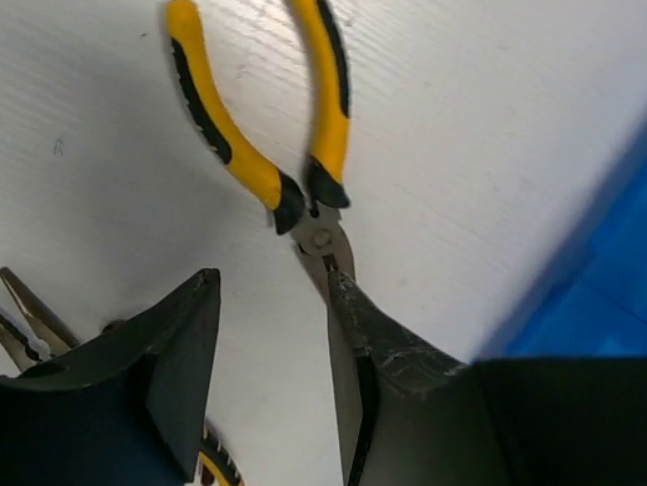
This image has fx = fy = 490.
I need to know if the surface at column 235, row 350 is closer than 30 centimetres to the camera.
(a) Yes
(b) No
(a) Yes

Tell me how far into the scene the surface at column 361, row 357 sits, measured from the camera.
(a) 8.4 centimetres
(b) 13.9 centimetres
(a) 8.4 centimetres

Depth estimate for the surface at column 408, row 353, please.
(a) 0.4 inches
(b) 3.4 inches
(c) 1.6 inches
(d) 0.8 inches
(b) 3.4 inches

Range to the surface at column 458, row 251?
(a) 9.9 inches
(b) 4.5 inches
(a) 9.9 inches

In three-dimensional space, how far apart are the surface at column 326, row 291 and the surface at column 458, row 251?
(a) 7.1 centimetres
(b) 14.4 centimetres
(a) 7.1 centimetres

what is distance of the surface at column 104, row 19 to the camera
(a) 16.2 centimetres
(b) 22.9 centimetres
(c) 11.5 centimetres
(a) 16.2 centimetres

